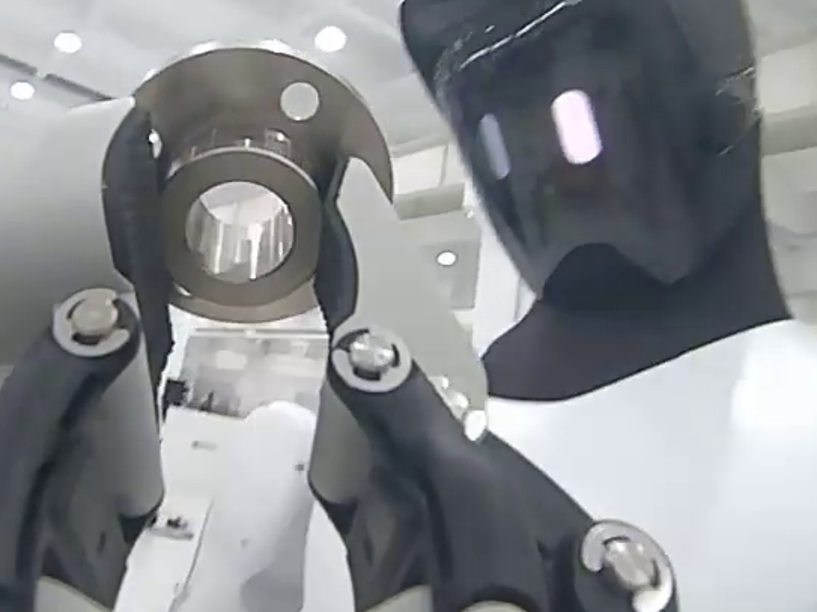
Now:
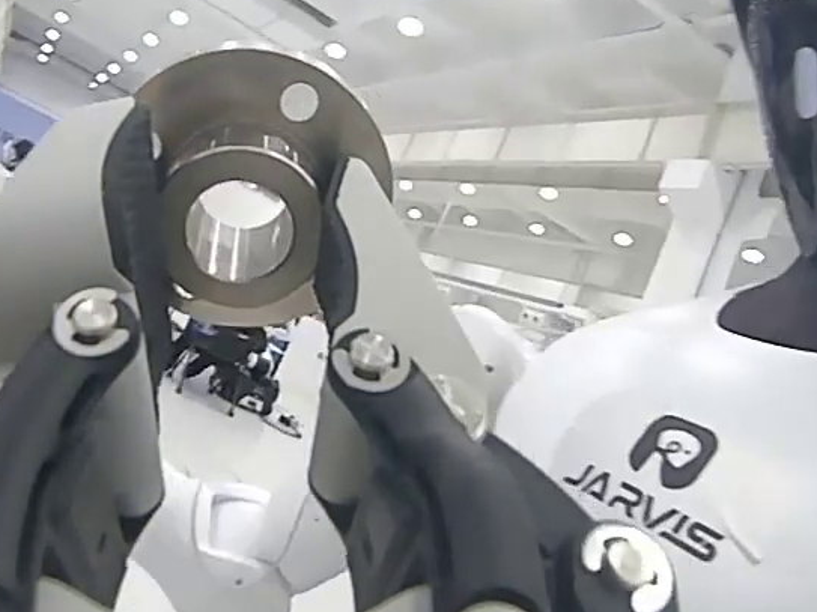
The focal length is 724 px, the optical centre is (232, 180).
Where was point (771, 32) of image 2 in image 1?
[458, 100]
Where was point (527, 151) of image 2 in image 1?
hidden
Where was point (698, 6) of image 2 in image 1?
hidden
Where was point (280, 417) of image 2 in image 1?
[169, 519]
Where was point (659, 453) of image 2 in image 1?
hidden
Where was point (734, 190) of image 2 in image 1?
hidden
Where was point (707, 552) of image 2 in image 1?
out of view
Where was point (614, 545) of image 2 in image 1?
on the gripper
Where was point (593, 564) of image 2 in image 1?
on the gripper
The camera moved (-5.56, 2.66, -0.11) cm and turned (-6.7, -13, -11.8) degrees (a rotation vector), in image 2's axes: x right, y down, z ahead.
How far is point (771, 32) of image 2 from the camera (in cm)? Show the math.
In image 1: (458, 100)
Lens distortion: too large to triangulate
Depth by eye ≈ 38.2 cm
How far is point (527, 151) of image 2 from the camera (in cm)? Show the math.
In image 1: hidden, so can't triangulate
Depth by eye ≈ 782.5 cm
